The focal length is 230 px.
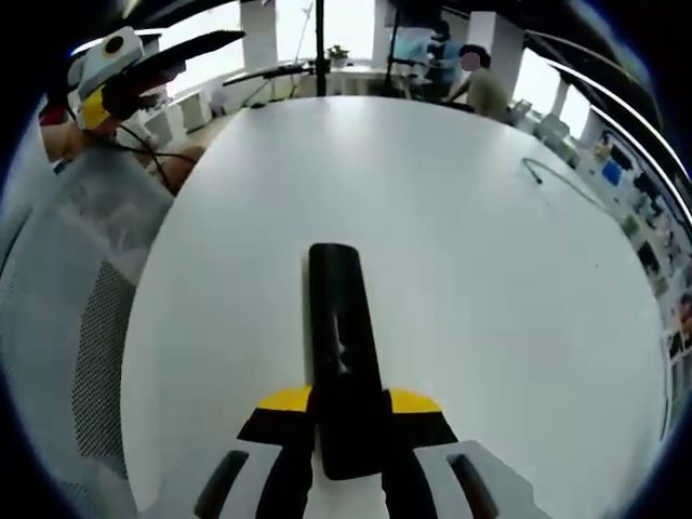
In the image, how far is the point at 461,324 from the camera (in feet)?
0.492

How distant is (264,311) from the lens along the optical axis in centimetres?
15.2

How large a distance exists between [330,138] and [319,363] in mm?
332

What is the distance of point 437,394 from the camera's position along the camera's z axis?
0.405 feet

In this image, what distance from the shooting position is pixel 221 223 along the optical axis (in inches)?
7.92

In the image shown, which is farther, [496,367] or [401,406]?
[496,367]

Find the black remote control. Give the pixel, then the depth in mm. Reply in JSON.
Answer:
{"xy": [341, 335], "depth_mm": 117}

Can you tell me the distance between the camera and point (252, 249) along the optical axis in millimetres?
183

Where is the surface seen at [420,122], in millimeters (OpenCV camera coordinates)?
(160, -343, 399)

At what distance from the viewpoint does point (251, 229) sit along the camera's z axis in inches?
7.72

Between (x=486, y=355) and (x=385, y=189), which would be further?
(x=385, y=189)

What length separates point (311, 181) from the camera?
240 mm

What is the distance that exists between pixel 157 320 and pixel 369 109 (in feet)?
1.862

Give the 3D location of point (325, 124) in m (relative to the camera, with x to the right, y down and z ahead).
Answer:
(-0.039, -0.286, 0.355)

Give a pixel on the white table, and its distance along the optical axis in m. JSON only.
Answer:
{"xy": [487, 270], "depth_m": 0.178}

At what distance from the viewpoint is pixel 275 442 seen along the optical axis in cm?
6.2

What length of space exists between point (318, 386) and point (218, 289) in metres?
0.113

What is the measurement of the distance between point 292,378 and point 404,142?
366 millimetres

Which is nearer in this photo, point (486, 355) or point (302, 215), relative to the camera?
point (486, 355)
